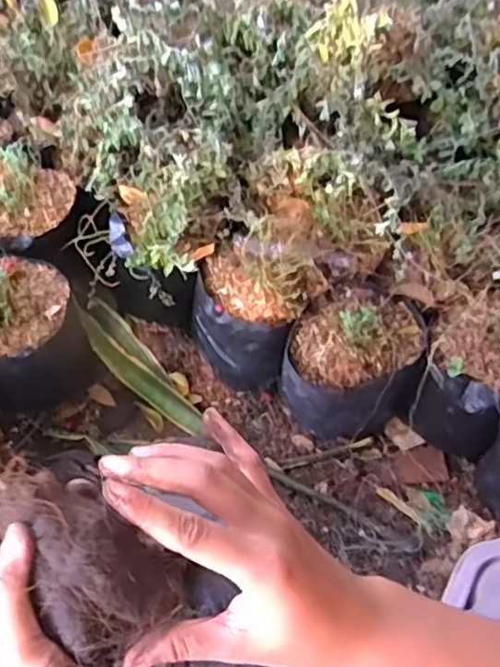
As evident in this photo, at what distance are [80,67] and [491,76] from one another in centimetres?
53.7

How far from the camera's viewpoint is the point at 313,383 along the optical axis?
0.73 meters

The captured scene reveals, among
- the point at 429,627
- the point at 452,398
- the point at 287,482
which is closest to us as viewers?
the point at 429,627

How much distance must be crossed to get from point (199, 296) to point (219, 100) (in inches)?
9.49

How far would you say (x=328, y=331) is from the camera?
2.429 feet

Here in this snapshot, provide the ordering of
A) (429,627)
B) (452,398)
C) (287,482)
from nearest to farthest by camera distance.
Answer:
(429,627) → (452,398) → (287,482)

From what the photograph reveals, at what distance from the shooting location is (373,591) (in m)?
0.31

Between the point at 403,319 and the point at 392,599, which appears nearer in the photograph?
the point at 392,599

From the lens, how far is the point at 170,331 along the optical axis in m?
0.88

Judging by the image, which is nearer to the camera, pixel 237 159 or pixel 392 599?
pixel 392 599

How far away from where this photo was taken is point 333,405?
746 millimetres

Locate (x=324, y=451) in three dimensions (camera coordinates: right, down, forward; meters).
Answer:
(0.098, 0.158, 0.825)

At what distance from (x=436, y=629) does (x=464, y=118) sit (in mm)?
701

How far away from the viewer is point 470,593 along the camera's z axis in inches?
15.26

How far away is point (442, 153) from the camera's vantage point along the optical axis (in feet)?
2.74

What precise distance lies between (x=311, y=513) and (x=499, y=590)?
0.43 metres

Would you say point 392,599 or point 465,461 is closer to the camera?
point 392,599

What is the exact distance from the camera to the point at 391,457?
0.82 meters

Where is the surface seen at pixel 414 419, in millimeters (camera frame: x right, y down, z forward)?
(211, 113, 820)

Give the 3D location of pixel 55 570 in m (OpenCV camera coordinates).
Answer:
(-0.089, 0.109, 0.269)

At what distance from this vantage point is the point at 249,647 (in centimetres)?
27.7

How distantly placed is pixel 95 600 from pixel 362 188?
60.8 centimetres

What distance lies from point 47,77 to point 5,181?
202 mm
